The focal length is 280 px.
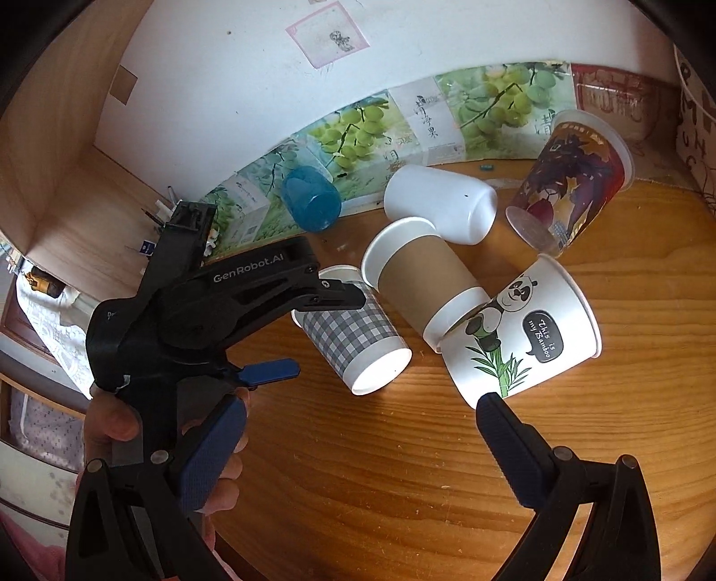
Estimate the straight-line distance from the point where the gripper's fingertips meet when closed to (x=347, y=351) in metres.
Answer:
0.054

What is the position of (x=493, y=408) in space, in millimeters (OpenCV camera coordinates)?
(50, 35, 92)

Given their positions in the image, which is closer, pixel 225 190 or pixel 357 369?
pixel 357 369

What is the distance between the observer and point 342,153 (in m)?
0.345

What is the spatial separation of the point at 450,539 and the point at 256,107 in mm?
506

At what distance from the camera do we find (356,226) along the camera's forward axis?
31.5 centimetres

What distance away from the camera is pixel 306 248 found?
12.0 cm

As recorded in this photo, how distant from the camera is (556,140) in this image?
138mm

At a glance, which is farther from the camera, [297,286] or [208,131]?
[208,131]

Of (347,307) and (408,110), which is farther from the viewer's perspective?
(408,110)

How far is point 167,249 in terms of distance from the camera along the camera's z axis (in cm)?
11.8

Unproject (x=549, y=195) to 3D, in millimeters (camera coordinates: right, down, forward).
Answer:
(125, -80, 141)

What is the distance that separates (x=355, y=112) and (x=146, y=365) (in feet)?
1.113

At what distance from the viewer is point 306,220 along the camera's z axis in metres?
0.315

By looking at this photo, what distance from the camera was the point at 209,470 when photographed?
0.070m

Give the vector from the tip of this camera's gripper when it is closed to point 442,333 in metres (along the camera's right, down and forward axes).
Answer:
(0.047, -0.025, 0.032)

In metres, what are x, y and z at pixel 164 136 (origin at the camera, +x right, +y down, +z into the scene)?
(-0.353, -0.321, 0.318)

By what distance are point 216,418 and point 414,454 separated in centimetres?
14.7

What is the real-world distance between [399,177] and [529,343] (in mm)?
181

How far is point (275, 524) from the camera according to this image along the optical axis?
0.207m

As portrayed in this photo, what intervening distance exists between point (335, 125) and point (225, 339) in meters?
0.312

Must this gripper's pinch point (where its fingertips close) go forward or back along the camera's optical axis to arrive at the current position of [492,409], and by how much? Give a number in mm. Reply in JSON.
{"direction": "back", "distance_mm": 37}

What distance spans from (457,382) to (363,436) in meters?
0.104

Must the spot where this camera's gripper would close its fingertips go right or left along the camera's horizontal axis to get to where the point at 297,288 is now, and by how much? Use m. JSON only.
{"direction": "left", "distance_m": 0.033}

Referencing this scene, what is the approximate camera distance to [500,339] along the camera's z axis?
0.422 feet

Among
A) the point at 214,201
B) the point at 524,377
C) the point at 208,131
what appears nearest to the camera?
the point at 524,377

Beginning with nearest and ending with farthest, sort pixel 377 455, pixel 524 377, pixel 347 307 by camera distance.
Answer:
pixel 524 377, pixel 347 307, pixel 377 455
